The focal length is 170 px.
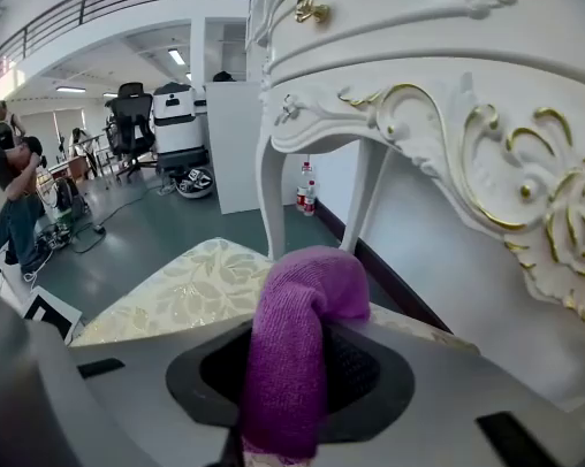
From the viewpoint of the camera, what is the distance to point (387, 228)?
602mm

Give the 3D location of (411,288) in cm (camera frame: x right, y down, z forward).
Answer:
(42.7, 19.9, 54.1)

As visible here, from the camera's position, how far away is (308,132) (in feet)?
0.576

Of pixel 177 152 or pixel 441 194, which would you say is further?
pixel 177 152

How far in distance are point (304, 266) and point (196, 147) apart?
2446 millimetres

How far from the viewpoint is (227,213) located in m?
1.070

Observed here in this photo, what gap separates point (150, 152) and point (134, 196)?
3.490ft

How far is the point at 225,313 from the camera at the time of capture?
0.127m

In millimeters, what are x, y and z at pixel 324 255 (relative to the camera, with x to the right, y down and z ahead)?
(19, 14, 103)

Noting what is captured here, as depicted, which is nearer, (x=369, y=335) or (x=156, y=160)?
(x=369, y=335)

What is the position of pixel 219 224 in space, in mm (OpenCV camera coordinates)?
(-432, -49, 978)

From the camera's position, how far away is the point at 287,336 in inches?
3.15

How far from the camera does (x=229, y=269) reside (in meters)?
0.164

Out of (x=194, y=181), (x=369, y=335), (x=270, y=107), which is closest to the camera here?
(x=369, y=335)

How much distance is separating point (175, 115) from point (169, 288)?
240.3 cm

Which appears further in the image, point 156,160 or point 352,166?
point 156,160

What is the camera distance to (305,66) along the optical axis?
0.138 meters

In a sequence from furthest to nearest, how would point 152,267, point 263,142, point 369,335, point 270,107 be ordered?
point 152,267
point 263,142
point 270,107
point 369,335

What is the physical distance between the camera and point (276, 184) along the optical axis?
17.45 inches

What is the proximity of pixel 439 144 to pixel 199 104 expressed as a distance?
101.6 cm

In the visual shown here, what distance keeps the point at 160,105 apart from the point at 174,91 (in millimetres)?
229

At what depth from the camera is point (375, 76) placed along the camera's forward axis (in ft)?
0.283

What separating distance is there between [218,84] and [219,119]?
17.4 cm
